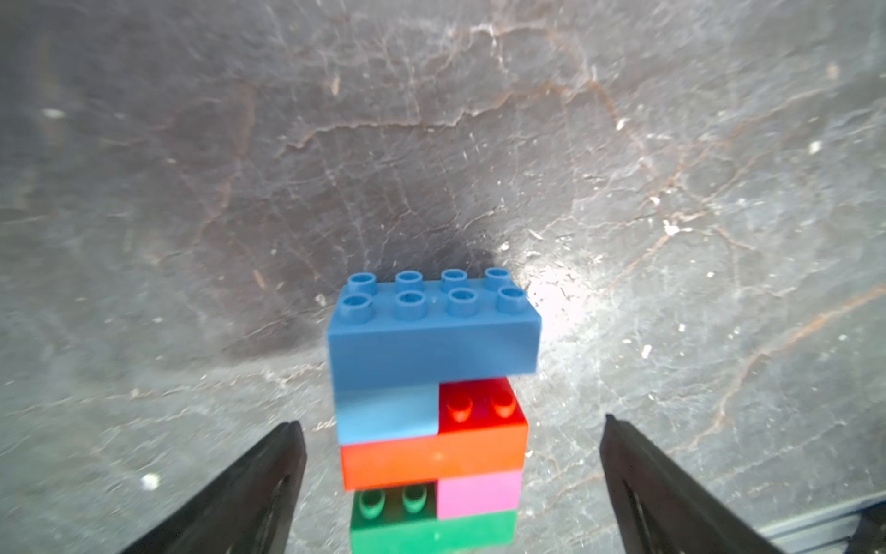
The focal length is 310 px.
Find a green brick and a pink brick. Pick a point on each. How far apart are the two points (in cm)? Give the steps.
Green brick: pixel (398, 532), depth: about 11.2 cm
Pink brick: pixel (487, 493), depth: about 11.2 cm
Gap in the image plane: about 3.5 cm
Depth gap = 11.2 - 11.2 = 0.0 cm
Straight-line distance = sqrt(gap in the image plane^2 + depth gap^2) = sqrt(3.5^2 + 0.0^2) = 3.5 cm
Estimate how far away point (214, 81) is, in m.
0.088
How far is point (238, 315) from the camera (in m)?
0.111
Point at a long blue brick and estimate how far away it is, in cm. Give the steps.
Location: (459, 335)
Edges: (327, 334), (539, 316)
Size in pixels = sqrt((539 - 327)^2 + (334 - 316)^2) = 213 px
Real size: about 6.1 cm
Depth = focal length * real size / size in pixels = 310 * 6.1 / 213 = 8.9 cm
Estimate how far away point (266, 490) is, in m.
0.080
